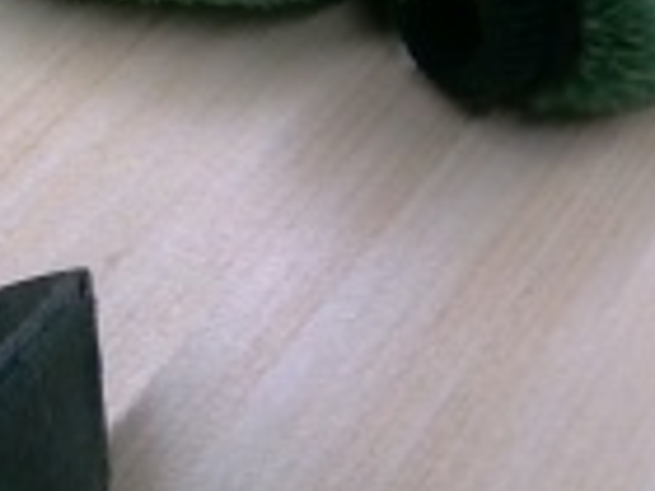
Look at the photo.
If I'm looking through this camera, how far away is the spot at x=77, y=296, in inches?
3.4
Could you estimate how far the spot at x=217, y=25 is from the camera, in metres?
0.135
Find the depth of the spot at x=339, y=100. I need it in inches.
5.1
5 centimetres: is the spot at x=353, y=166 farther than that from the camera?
Yep.
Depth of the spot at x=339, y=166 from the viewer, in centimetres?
12.4
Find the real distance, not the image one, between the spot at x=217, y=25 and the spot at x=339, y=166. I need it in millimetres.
27
